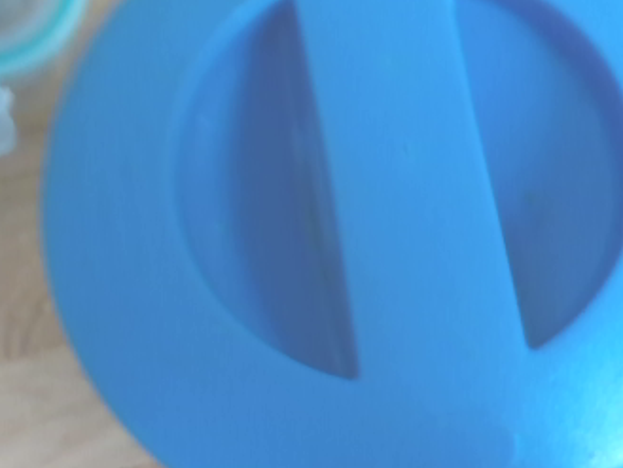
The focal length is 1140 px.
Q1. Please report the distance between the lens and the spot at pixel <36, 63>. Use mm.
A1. Looks like 397mm.

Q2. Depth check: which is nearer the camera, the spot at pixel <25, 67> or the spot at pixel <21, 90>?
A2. The nearer one is the spot at pixel <25, 67>.

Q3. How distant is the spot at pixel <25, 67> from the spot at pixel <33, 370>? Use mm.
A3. About 115mm.

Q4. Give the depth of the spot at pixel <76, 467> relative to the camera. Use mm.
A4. The camera is 421mm from the spot at pixel <76, 467>.

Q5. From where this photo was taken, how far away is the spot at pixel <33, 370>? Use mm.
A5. Somewhere near 431mm.

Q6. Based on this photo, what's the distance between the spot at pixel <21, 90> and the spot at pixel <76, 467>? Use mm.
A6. My estimate is 153mm.

